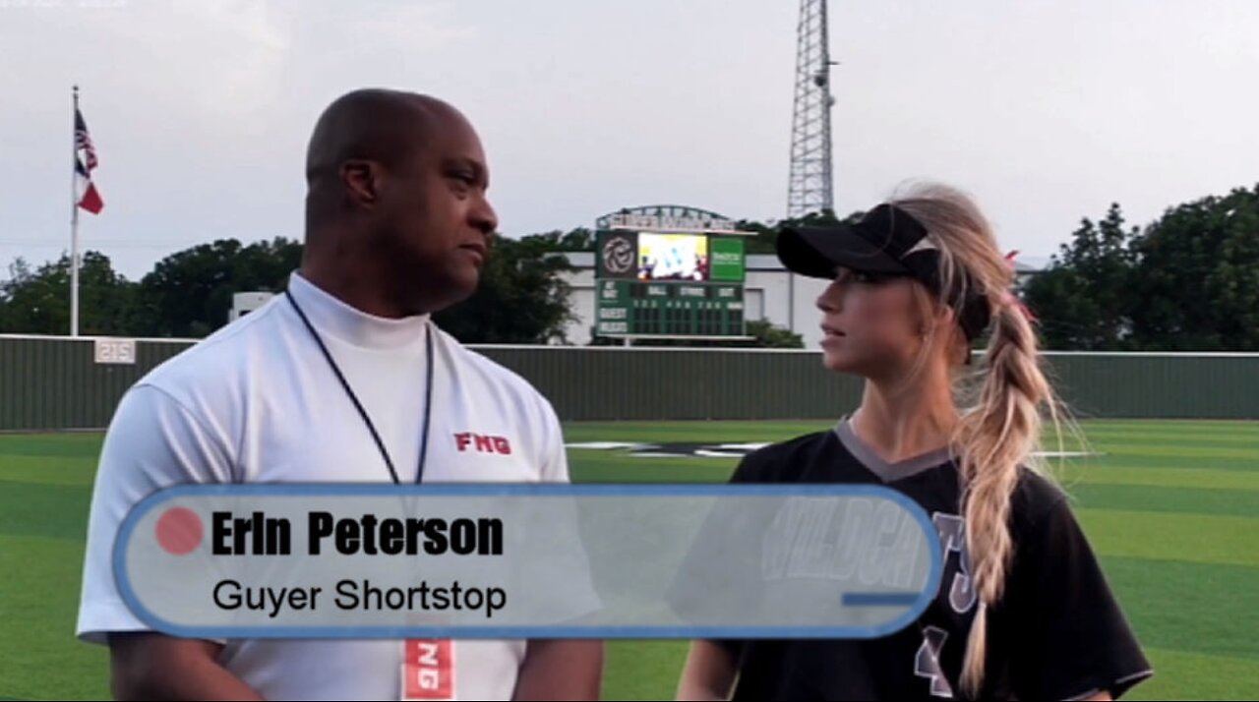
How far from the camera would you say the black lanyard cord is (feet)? 7.5 feet
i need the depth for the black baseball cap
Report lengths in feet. 8.6 feet
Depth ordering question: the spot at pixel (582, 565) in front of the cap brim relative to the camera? yes
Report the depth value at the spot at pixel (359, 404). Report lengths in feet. 7.5 feet
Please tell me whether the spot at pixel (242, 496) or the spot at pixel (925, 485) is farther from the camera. the spot at pixel (925, 485)
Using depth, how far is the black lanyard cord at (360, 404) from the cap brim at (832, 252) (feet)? 2.0 feet
